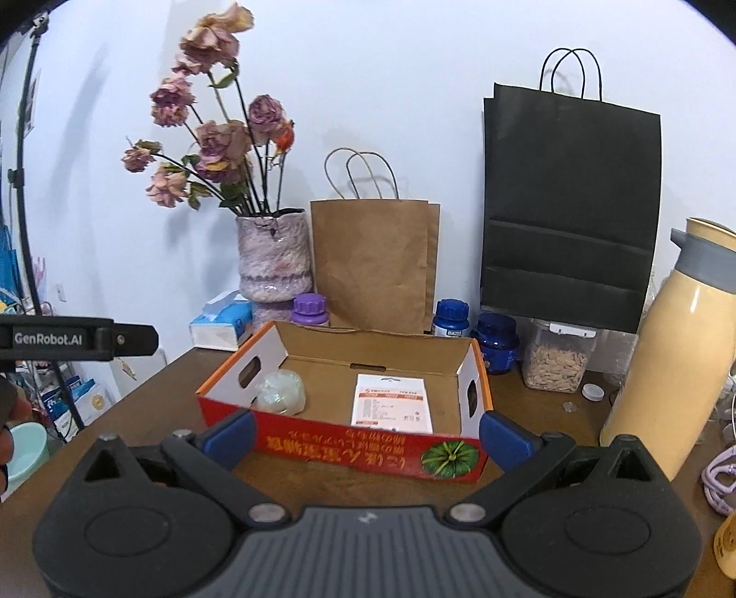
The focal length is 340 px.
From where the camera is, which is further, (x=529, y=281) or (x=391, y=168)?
(x=391, y=168)

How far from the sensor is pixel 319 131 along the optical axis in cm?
53.0

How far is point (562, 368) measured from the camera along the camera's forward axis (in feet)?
1.52

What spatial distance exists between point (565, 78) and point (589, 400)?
20.74 inches

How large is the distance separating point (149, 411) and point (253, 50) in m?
0.69

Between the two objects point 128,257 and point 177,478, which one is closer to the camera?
point 177,478

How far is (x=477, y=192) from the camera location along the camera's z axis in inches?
19.68

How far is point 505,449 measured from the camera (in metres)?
0.11

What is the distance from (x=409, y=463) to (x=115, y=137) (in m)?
1.09

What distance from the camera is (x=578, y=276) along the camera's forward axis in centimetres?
39.7

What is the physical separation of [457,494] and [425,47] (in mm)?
646

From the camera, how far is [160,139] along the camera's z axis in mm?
625

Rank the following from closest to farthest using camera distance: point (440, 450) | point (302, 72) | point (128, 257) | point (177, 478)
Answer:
point (177, 478), point (440, 450), point (302, 72), point (128, 257)

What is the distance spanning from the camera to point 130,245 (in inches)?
31.01

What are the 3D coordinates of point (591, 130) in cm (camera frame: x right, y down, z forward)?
(29.3, -26.7, 32.0)

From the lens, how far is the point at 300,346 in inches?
21.89

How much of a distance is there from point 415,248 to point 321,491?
0.36 metres

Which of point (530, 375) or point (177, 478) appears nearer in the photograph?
point (177, 478)

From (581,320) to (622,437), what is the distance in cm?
40.5

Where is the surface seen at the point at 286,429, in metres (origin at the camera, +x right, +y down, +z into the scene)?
(-0.085, 0.100, 0.336)

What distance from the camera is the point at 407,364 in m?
0.53

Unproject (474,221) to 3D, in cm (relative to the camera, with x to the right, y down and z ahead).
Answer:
(17.2, -18.3, 52.2)

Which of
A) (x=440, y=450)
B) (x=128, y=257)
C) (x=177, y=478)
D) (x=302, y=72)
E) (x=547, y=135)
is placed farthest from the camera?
(x=128, y=257)
